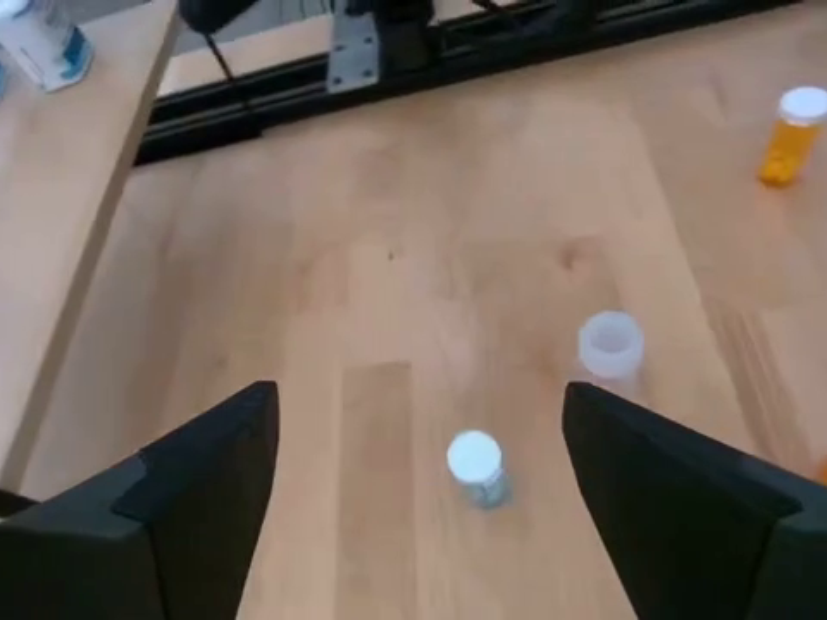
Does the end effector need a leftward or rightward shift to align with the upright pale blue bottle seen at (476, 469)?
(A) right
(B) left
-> A
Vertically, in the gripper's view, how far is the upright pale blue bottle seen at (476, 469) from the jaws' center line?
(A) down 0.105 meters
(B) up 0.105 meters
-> A
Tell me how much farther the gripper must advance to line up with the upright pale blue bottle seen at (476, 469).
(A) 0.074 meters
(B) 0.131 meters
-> B
